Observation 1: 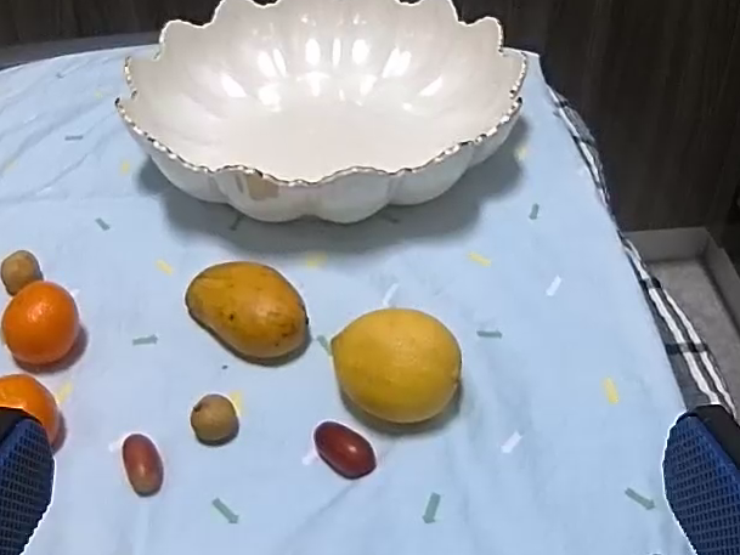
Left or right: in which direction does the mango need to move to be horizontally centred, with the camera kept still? right
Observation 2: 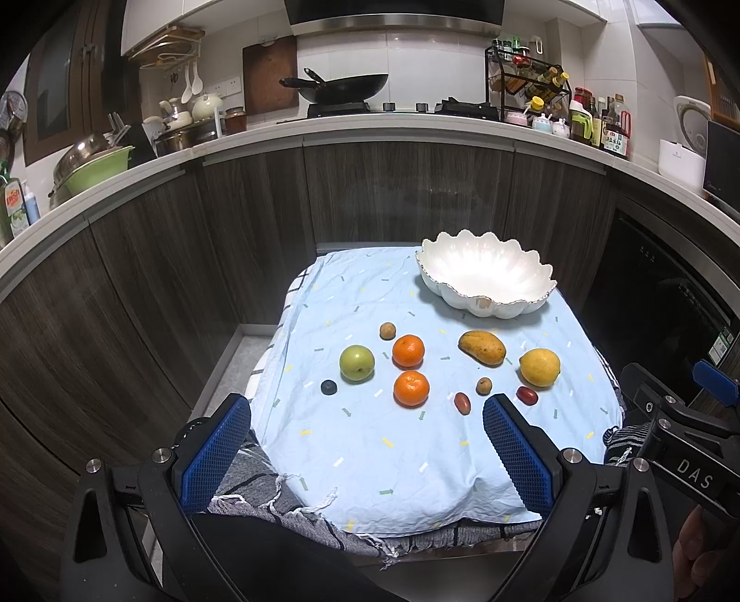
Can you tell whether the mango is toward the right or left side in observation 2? right
